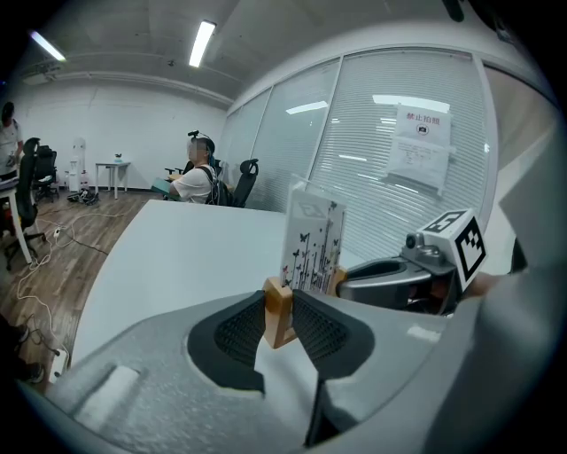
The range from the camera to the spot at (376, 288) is 0.111 m.
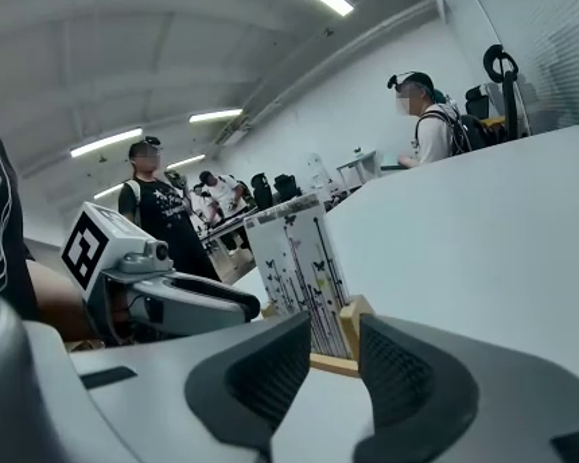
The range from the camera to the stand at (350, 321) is 0.130 m.
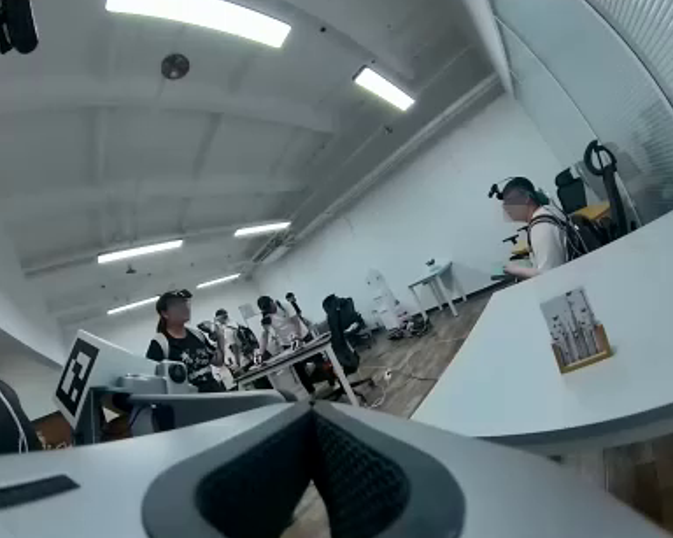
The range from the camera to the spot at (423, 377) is 2.599 m.
